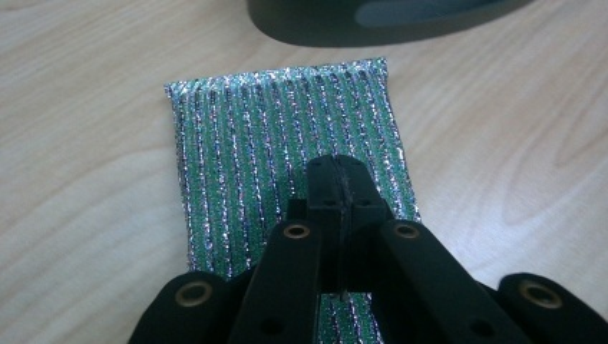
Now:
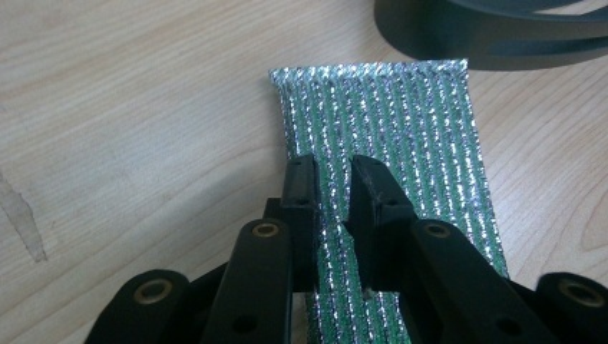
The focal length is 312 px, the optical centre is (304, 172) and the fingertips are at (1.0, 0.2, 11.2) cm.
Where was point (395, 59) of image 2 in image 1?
[276, 50]
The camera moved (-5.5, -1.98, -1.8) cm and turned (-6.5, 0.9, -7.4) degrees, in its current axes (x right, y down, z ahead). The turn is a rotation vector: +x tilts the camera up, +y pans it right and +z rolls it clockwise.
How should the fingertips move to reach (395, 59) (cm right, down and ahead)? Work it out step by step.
Same point in image 1: (276, 50)
Lens distortion: small
Corrected for the turn = (276, 50) rotated by (6.5, -0.9, 7.4) degrees = (289, 4)
Shift in x = 289 - 395 = -106 px
Pixels from centre = 289 - 304 = -15 px
Depth = (focal length * move right - pixels from centre * move ahead) / shift = (312 * (-5.5) - (-15) * (-1.8)) / (-106) = (-1716 - 27) / (-106) = -1743 / (-106) = 16.4 cm
Right of the camera = (x - centre x) * depth / focal length = (395 - 304) * 16.4 / 312 = 4.8 cm
Down from the camera = (y - centre y) * depth / focal length = (59 - 172) * 16.4 / 312 = -5.9 cm
From the fingertips = (right, down, depth) - fingertips = (4.8, -5.9, 16.4) - (1.0, 0.2, 11.2) = (3.8, -6.1, 5.2) cm
Between the fingers? no
